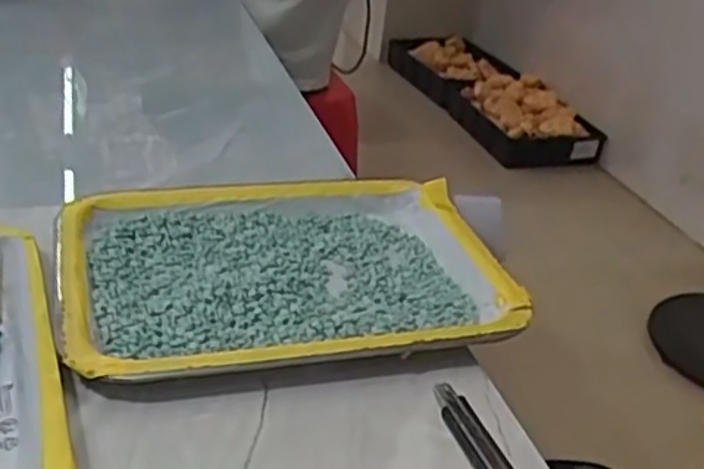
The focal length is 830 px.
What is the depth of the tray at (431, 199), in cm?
49.9
